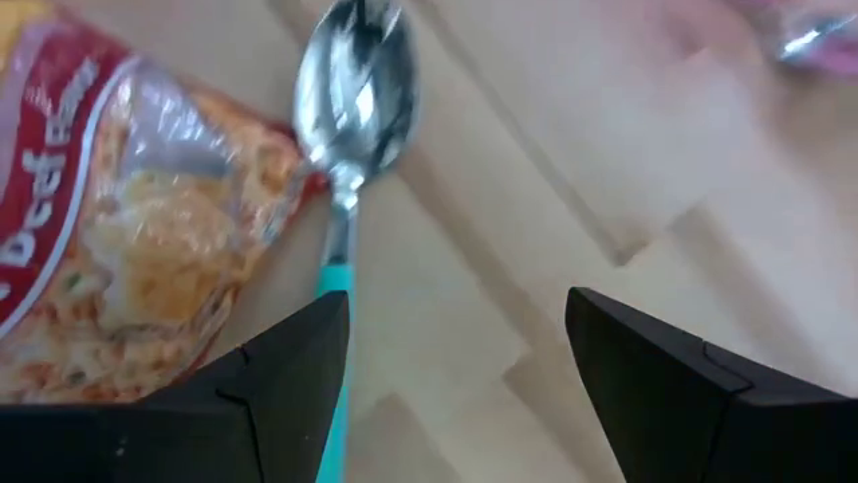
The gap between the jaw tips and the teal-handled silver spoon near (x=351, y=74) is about 0.078 m.
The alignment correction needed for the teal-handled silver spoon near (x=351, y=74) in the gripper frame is 0.033 m left and 0.056 m up.
